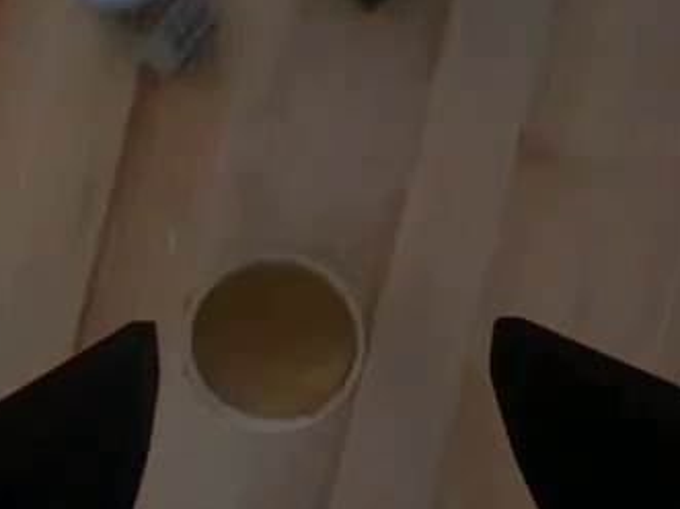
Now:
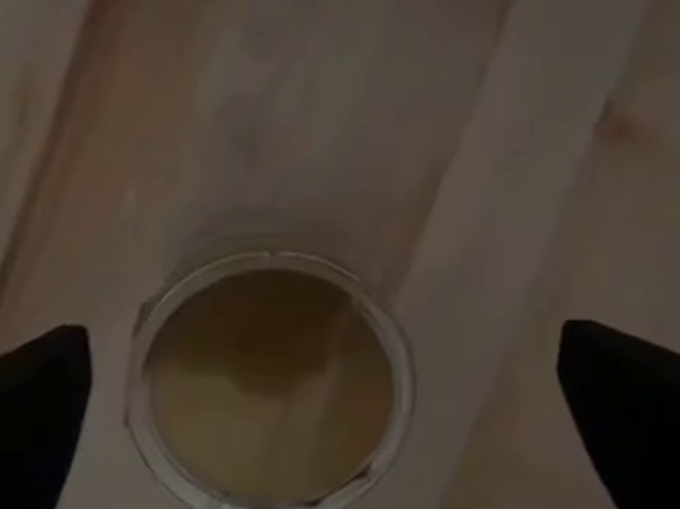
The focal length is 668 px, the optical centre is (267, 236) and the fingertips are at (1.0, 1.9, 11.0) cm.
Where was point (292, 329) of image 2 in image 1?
[288, 302]
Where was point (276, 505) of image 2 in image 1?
[286, 416]
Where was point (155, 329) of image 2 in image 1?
[196, 312]
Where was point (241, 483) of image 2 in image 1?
[262, 404]
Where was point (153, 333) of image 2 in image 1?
[195, 315]
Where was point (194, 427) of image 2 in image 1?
[230, 373]
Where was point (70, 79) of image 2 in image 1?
[121, 165]
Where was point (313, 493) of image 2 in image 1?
[310, 406]
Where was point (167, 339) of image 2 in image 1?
[205, 318]
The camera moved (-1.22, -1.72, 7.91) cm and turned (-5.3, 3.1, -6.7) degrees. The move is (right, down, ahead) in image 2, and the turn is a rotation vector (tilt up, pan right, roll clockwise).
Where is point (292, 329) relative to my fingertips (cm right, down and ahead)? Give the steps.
In image 1: (288, 302)
Lens distortion: small
Corrected for the turn = (288, 302) rotated by (5.3, -3.1, 6.7) degrees = (248, 240)
Parallax in y = 240 − 329 = -89 px
Pixels from centre = 240 − 236 = 4 px
Depth = (focal length × move down − pixels from centre × move ahead) ÷ parallax = (668 × (-1.72) − 4 × 7.91) ÷ (-89) = (-1148.96 − 31.64) ÷ (-89) = -1180.6 ÷ (-89) = 13.3 cm
Right of the camera = (x − centre x) × depth ÷ focal length = (292 − 267) × 13.3 ÷ 668 = 0.5 cm
Down from the camera = (y − centre y) × depth ÷ focal length = (329 − 236) × 13.3 ÷ 668 = 1.9 cm
From the fingertips = (right, down, depth) − fingertips = (0.5, 1.9, 13.3) − (1.0, 1.9, 11.0) = (-0.5, 0.0, 2.3) cm
Between the fingers? no
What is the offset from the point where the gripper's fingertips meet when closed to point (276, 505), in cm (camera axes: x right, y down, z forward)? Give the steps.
In image 1: (286, 416)
Lens distortion: small
Corrected for the turn = (286, 416) rotated by (5.3, -3.1, 6.7) degrees = (233, 350)
Parallax in y = 350 − 505 = -155 px
Pixels from centre = 350 − 236 = 114 px
Depth = (focal length × move down − pixels from centre × move ahead) ÷ parallax = (668 × (-1.72) − 114 × 7.91) ÷ (-155) = (-1148.96 − 901.74) ÷ (-155) = -2050.7 ÷ (-155) = 13.2 cm
Right of the camera = (x − centre x) × depth ÷ focal length = (276 − 267) × 13.2 ÷ 668 = 0.2 cm
Down from the camera = (y − centre y) × depth ÷ focal length = (505 − 236) × 13.2 ÷ 668 = 5.3 cm
From the fingertips = (right, down, depth) − fingertips = (0.2, 5.3, 13.2) − (1.0, 1.9, 11.0) = (-0.8, 3.4, 2.2) cm
Between the fingers? no
